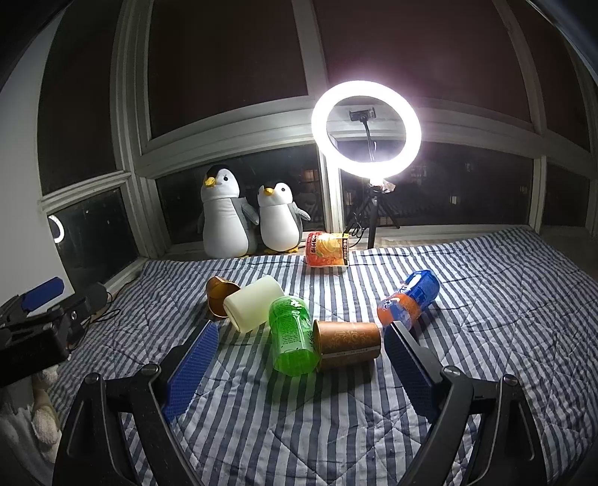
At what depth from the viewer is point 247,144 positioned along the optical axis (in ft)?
2.059

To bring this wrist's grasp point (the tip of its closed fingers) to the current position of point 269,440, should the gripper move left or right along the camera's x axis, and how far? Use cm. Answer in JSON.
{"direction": "left", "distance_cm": 3.7}

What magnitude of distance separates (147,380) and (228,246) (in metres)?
0.637

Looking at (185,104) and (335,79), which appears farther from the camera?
(185,104)

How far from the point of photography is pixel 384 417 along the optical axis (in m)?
0.217

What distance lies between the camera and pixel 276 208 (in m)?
0.646

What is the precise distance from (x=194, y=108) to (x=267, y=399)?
32.99 inches

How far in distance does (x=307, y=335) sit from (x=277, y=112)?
1.980 feet

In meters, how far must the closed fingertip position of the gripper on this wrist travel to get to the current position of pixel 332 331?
0.169

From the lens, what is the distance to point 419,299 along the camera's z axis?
33.3cm

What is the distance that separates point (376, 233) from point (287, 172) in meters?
0.348

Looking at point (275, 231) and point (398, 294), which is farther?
point (275, 231)

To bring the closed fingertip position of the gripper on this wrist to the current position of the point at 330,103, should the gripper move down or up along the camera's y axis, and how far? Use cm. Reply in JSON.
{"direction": "up", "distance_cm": 39.2}

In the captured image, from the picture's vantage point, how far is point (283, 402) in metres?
0.259

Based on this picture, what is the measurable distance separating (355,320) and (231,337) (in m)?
0.225

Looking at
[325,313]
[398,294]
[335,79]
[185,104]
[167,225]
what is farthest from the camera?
[167,225]

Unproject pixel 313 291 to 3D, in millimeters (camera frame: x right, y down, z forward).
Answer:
(27, 70, 488)

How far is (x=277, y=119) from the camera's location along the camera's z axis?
58.0cm

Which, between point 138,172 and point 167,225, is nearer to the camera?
point 138,172

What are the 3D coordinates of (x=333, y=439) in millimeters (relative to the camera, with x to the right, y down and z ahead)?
(38, 207, 203)

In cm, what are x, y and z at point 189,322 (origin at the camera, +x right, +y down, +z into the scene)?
(-23.2, 13.4, 43.1)

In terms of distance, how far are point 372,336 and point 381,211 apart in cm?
53.9

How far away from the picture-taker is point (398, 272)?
0.507m

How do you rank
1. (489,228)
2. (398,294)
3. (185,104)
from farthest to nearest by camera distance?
(489,228), (185,104), (398,294)

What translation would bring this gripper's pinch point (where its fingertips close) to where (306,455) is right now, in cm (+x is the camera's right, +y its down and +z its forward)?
(0.6, 18.2, 5.7)

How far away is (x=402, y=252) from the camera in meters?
0.575

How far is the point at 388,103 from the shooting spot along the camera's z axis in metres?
0.393
